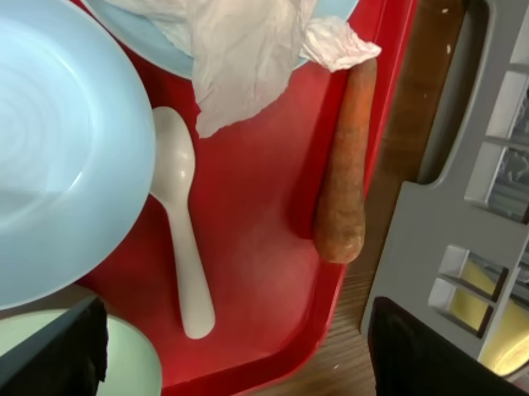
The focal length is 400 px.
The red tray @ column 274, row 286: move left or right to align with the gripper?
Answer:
Left.
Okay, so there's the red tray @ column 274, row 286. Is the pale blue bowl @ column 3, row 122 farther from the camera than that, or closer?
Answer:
Closer.
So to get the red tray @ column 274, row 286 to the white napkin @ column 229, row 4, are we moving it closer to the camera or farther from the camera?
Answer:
Closer.
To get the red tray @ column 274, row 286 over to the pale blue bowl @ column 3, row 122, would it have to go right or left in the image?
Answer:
Left.
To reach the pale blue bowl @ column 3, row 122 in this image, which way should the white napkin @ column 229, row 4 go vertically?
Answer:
Down.
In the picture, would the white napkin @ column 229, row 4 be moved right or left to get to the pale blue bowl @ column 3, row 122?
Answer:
Left.
